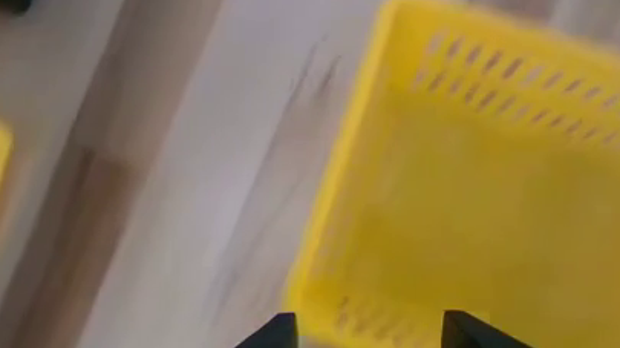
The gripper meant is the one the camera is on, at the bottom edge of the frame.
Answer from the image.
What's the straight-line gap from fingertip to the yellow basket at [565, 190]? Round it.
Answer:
The fingertips are 14 cm from the yellow basket at [565, 190].
